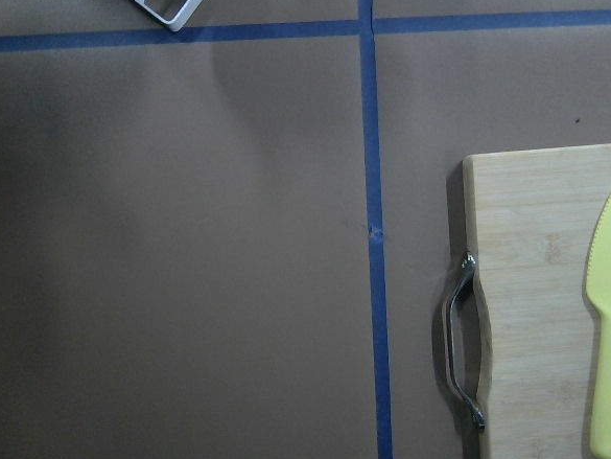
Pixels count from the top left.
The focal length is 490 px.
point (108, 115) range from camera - 30.8 centimeters
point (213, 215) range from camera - 31.1 centimeters
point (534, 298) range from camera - 30.0 centimeters
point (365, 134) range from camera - 31.2 centimeters
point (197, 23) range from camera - 30.8 centimeters
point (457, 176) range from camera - 31.3 centimeters
